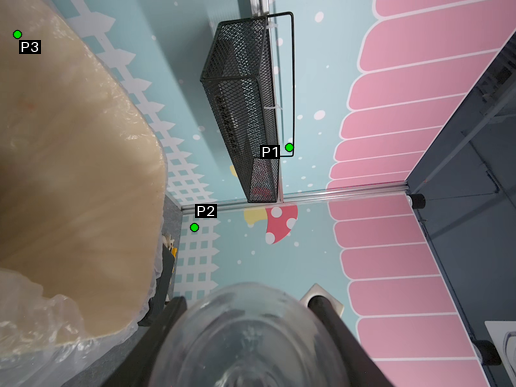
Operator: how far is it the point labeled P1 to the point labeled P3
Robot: That's roughly 0.602 m.
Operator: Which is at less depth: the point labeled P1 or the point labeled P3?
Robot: Closer: the point labeled P3
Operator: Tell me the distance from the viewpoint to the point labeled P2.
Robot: Looks like 0.955 m.
